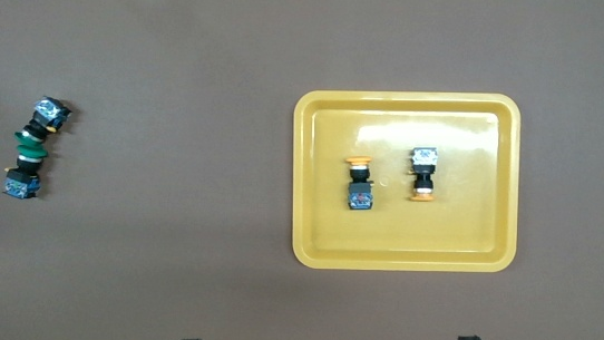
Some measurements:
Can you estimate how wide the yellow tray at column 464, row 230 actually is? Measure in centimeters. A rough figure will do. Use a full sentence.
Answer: The width across the yellow tray at column 464, row 230 works out to 33 cm.
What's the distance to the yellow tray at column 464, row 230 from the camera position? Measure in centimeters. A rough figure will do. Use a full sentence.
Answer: The yellow tray at column 464, row 230 has a depth from the camera of 67 cm.
